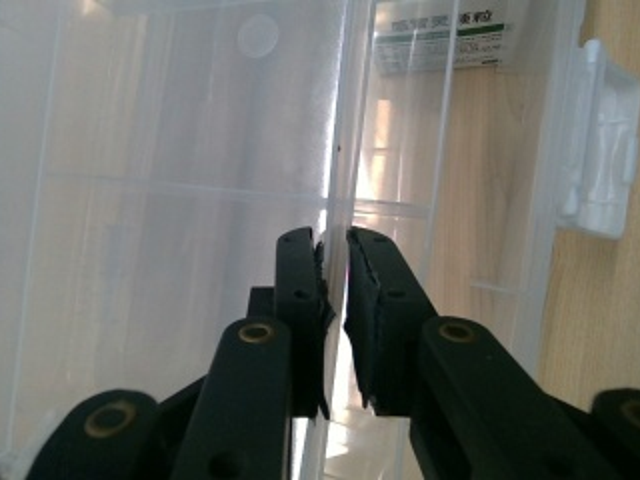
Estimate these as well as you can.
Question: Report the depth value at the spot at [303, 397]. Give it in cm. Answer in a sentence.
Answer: Relative to the camera, the spot at [303, 397] sits at a depth of 8.3cm.

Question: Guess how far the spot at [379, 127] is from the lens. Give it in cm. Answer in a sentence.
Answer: Measured from the camera, the spot at [379, 127] is 27.8cm away.

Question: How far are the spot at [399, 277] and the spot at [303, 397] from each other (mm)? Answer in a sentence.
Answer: The distance of the spot at [399, 277] from the spot at [303, 397] is about 30mm.

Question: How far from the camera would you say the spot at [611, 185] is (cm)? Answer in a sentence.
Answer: From the viewpoint of this photo, the spot at [611, 185] is 18.9cm away.

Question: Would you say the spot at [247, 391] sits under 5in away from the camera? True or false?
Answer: true

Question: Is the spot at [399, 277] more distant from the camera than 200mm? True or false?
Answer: false

